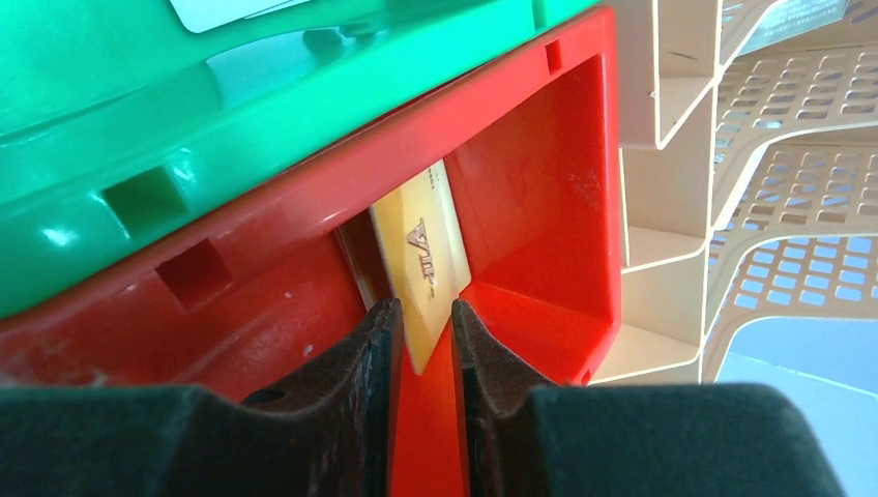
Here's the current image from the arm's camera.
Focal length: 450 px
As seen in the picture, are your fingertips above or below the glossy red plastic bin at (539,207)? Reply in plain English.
In the picture, the fingertips are below the glossy red plastic bin at (539,207).
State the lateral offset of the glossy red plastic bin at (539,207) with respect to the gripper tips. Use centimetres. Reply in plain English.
For the fingers to line up with the glossy red plastic bin at (539,207), the hand should shift 4.1cm right.
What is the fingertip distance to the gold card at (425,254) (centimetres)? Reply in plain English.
Distance from the claw tips to the gold card at (425,254) is estimated at 3.6cm.
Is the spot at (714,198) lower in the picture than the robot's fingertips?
No.
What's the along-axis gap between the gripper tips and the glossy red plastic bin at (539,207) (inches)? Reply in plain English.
The fingertips would draw level with the glossy red plastic bin at (539,207) after a forward move of 1.4in.
